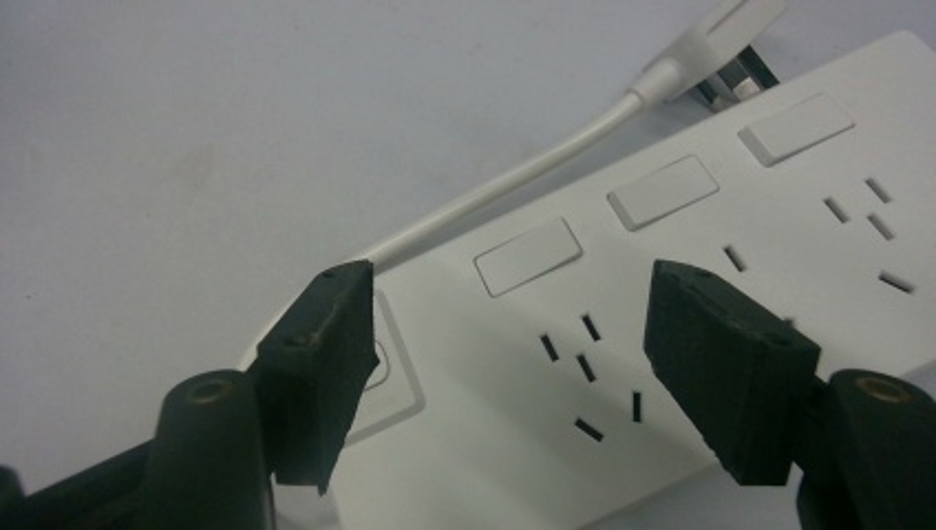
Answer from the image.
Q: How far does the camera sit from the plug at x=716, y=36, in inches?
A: ~5.8 in
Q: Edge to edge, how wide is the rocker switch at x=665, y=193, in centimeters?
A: ~1.3 cm
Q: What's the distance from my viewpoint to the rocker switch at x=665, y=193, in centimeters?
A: ~14.0 cm
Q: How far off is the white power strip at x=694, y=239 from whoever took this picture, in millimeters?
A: ~136 mm
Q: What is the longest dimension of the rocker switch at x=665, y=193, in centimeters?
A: ~3.0 cm
